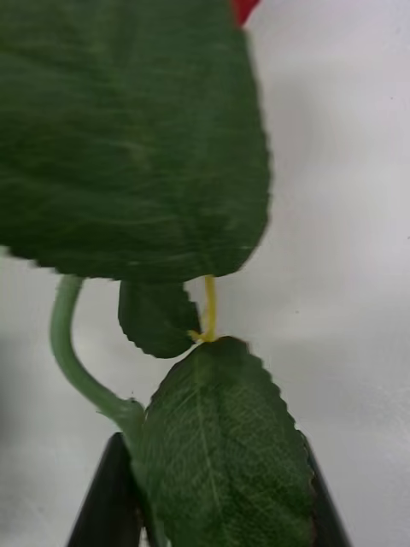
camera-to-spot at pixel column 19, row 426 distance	12.2 cm
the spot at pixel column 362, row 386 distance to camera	11.2 cm
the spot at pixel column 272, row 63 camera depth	10.4 cm
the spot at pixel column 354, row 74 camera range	10.2 cm
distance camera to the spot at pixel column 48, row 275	11.5 cm
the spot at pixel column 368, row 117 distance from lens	10.3 cm
